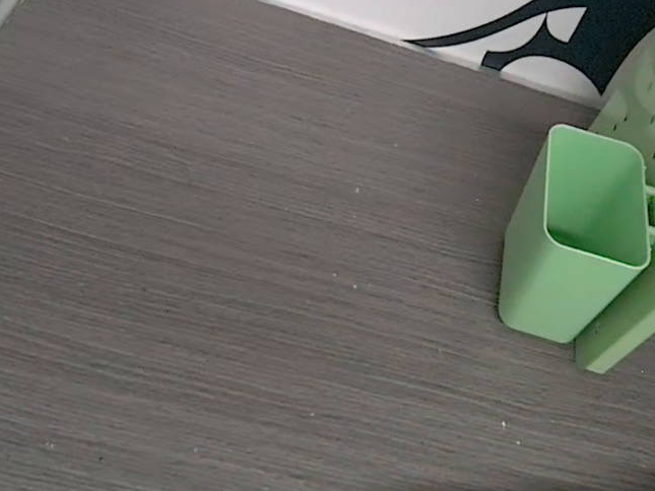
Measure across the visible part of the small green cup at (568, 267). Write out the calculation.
Actual span ≈ 12.7 cm
Edge pixels: (539, 336), (624, 142)
Apparent span = √((624 - 539)² + (336 - 142)²) = 212 px
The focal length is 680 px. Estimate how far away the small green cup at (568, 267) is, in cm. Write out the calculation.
Depth = focal length · actual span / apparent span = 680 · 12.7 / 212 = 40.7 cm
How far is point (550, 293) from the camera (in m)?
0.405
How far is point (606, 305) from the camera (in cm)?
42.8
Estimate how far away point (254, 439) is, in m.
0.373
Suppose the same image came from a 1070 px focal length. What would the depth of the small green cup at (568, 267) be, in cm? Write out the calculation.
Depth = focal length · actual span / apparent span = 1070 · 12.7 / 212 = 64.1 cm
